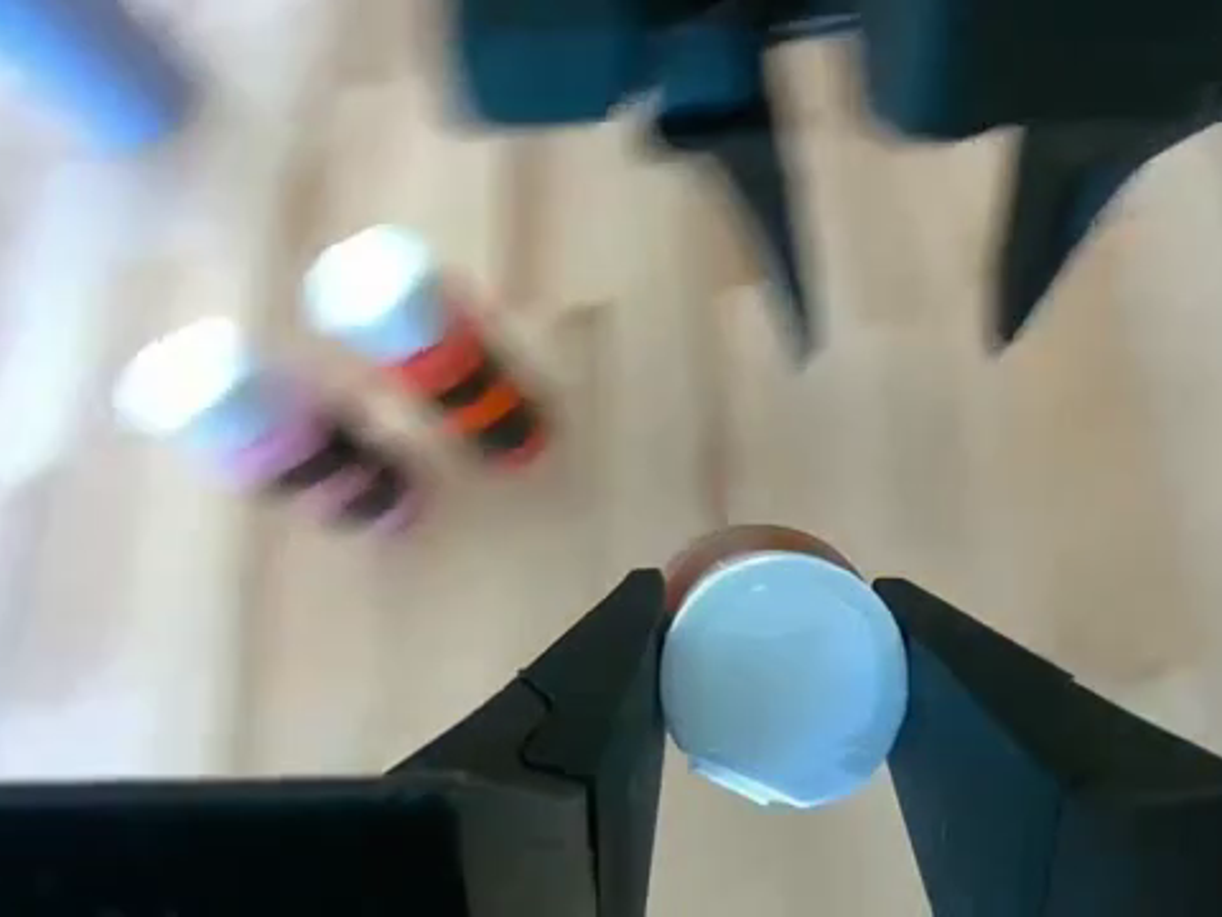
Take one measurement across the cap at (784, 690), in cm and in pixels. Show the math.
True size ≈ 2.7 cm
Edges: (784, 554), (784, 803)
Size in pixels = 803 − 554 = 249 px
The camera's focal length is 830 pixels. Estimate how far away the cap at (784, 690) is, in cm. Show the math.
Distance = focal length × true size / size in pixels = 830 × 2.7 / 249 = 9.0 cm
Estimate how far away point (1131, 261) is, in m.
0.283
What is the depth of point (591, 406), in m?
0.294
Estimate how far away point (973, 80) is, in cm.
9.7
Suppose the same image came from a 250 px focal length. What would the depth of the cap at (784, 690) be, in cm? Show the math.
Distance = focal length × true size / size in pixels = 250 × 2.7 / 249 = 2.7 cm
